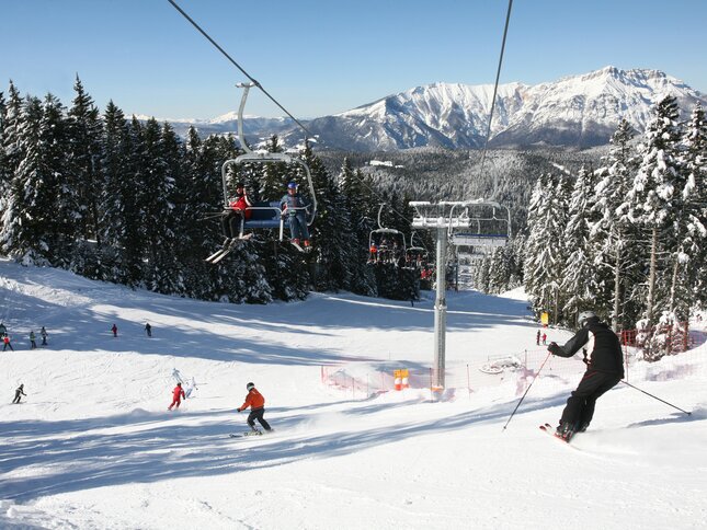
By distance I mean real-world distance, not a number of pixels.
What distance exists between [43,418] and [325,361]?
15730 millimetres

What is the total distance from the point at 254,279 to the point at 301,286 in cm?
564

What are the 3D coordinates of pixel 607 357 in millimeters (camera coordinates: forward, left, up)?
(7828, -3935, -1433)

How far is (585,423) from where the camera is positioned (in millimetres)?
8023

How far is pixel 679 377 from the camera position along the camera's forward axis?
44.2 feet

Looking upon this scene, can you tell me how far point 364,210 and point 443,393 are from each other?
163 feet

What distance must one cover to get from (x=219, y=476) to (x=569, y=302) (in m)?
35.0

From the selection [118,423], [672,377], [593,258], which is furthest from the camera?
[593,258]

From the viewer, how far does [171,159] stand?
4750cm

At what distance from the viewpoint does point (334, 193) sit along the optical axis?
55.1 meters

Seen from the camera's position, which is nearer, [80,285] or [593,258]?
[593,258]

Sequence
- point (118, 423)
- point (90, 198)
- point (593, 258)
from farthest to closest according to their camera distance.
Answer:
1. point (90, 198)
2. point (593, 258)
3. point (118, 423)

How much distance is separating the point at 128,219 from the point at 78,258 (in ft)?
17.8

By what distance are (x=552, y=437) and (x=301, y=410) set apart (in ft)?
36.4

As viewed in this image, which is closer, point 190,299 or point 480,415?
point 480,415

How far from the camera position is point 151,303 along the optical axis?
4053 centimetres

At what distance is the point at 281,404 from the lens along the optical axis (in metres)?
19.7

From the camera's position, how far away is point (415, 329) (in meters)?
42.2

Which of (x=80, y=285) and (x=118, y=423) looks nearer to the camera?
(x=118, y=423)

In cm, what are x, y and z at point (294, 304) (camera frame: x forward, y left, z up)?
(4816, 564, -381)

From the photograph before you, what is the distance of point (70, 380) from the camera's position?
25.4m

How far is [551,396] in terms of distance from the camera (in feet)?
40.7

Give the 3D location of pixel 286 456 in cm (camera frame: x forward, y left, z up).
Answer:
(975, 129, -369)
